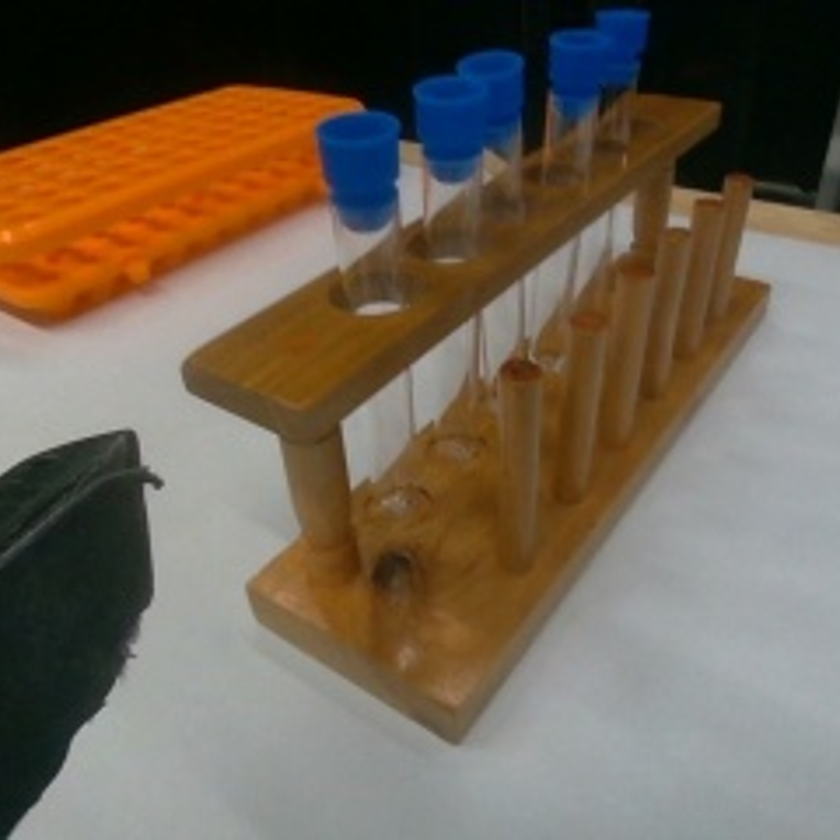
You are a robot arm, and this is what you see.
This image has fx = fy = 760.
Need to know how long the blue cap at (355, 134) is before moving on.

~0.9 inches

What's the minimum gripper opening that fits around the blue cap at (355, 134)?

~0.6 inches

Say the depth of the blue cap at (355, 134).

~6.2 inches

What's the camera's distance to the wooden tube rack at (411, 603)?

~7.5 inches

